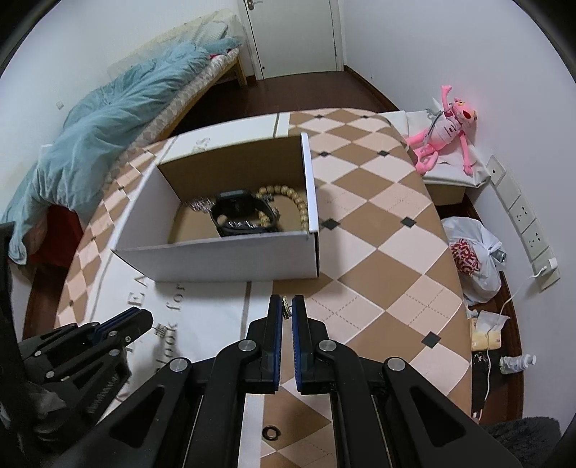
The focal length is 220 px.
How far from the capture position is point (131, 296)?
21.1cm

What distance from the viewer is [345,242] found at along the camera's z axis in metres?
0.208

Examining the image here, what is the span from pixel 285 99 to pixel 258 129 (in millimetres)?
1425

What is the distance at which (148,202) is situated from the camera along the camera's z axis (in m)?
0.207

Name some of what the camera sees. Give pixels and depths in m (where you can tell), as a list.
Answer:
- black watch (239,212): 0.231 m
- pink plush toy (443,133): 0.557 m
- white cardboard box (216,257): 0.162 m
- plastic bag (472,259): 0.422 m
- dark ring (271,432)
- teal duvet (108,122)

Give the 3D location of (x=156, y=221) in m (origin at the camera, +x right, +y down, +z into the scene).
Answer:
(-0.148, -0.027, 0.223)

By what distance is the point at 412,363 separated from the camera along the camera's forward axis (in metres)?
0.139

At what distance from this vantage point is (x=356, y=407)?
0.146ft

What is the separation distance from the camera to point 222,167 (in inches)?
9.04

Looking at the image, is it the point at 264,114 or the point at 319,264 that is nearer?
the point at 319,264

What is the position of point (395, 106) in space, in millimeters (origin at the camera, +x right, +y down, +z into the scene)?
(679, -864, 1056)

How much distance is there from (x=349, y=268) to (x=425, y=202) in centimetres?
12.8

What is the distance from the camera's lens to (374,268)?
0.189 meters

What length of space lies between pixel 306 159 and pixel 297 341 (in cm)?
14.2

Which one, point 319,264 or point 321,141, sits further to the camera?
point 321,141

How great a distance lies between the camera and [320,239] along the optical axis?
8.40 inches

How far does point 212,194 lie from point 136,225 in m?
0.105
